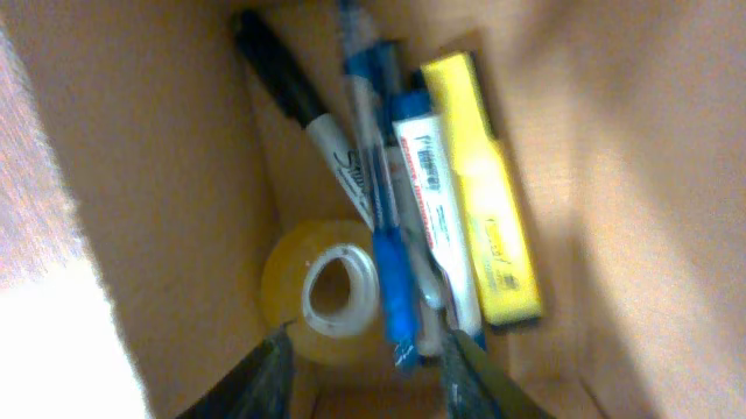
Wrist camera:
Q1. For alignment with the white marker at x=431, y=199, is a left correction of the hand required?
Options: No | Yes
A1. No

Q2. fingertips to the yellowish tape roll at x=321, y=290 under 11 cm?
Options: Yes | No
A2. Yes

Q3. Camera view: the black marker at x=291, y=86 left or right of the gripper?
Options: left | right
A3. left

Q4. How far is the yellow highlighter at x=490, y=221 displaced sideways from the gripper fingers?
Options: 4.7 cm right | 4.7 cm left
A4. 4.7 cm right

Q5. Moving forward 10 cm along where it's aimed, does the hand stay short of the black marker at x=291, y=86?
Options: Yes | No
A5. No

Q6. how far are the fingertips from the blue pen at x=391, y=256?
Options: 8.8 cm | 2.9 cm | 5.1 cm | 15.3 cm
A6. 5.1 cm

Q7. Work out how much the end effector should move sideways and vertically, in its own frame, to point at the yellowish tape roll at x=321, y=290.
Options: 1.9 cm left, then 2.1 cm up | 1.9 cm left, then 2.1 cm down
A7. 1.9 cm left, then 2.1 cm down

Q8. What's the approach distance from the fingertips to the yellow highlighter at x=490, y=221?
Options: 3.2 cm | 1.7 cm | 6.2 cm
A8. 6.2 cm

